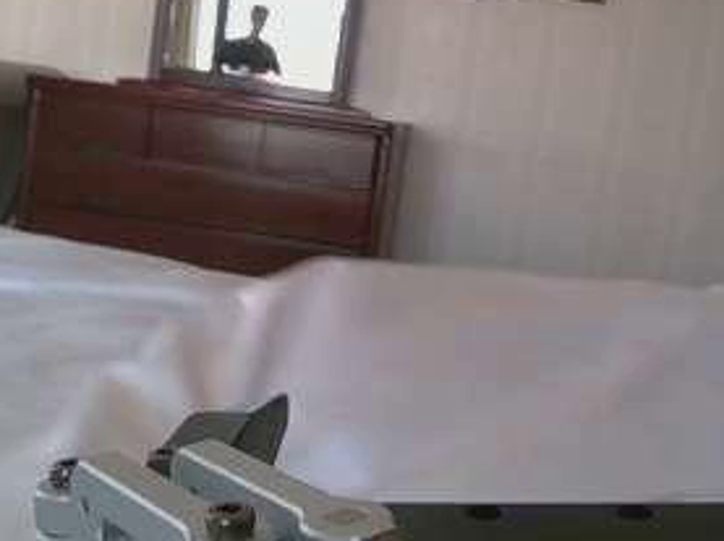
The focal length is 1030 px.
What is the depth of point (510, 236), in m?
3.645
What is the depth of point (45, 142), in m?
3.189
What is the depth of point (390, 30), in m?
3.617
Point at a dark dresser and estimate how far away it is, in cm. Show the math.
Position in the image: (215, 179)
Endpoints: (29, 151), (391, 205)
Span in the image = sqrt((391 - 29)^2 + (205 - 151)^2) = 366 px
Physical span: about 114.7 cm
Distance = focal length * physical span / span in the image = 1030 * 114.7 / 366 = 322.8 cm
